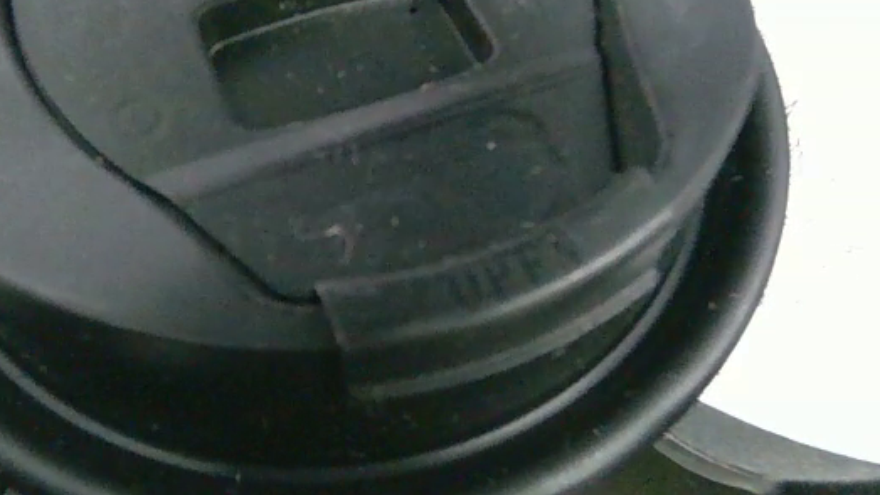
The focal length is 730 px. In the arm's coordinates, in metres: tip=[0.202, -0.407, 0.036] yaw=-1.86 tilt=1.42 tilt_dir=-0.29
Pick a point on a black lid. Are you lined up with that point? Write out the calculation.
Black lid: at (302, 113)
Going straight down, the gripper lands at: (351, 317)
Gap right in the picture ≈ 0.000 m
Gap up in the picture ≈ -0.024 m, after correcting for the viewing angle (in raw pixels, the point is above the landing spot)
Picture right, in the arm's axes = (cos(yaw), sin(yaw)) = (cos(-1.86), sin(-1.86)) = (-0.285, -0.958)
Picture up, in the arm's axes = (-sin(yaw), cos(yaw)) = (0.958, -0.285)
Move = gap right × picture right + gap up × picture up = 0.000 × (-0.285, -0.958) + (-0.024) × (0.958, -0.285) = (-0.023, 0.007) m
Target = tip + move = (0.202, -0.407) + (-0.023, 0.007) = (0.179, -0.400) m
Length of the move = √((-0.023)² + 0.007²) = 0.024 m
Lined up (within 0.02 m)? 0.024 ≥ 0.02, so no
